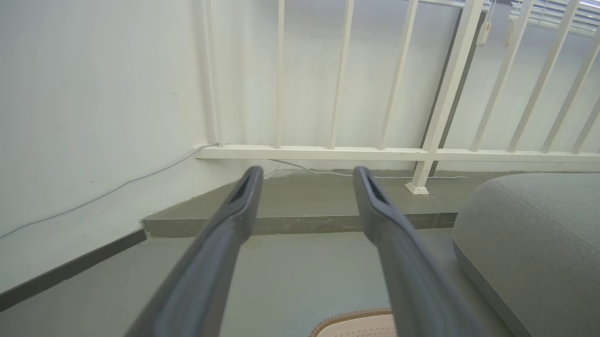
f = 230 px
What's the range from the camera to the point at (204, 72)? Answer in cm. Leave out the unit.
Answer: 67.9
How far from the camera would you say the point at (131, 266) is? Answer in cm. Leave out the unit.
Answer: 62.7
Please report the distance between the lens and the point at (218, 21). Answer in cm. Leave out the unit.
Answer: 66.0
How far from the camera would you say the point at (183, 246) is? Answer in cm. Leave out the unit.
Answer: 70.5
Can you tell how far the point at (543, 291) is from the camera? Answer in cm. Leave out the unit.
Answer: 40.1
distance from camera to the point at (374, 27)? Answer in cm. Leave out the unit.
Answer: 88.5
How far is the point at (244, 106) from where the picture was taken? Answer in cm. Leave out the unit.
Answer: 85.1
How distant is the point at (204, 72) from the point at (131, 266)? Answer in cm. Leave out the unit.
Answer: 59.9
